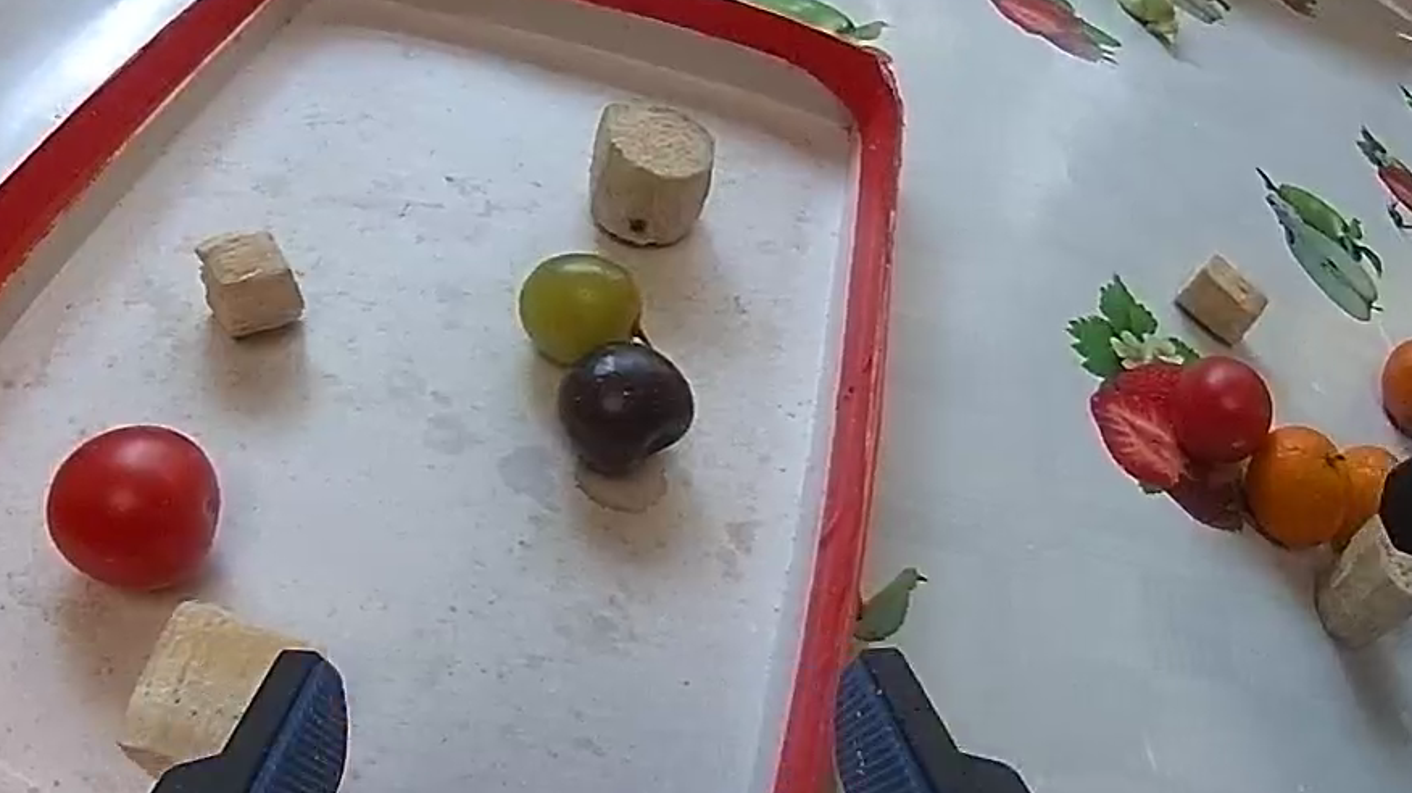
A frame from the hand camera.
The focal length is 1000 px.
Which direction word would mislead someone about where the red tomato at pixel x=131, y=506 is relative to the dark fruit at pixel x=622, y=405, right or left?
right
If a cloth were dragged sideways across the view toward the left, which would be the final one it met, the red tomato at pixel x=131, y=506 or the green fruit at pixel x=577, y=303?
the red tomato
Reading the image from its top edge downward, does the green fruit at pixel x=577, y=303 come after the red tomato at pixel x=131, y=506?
no
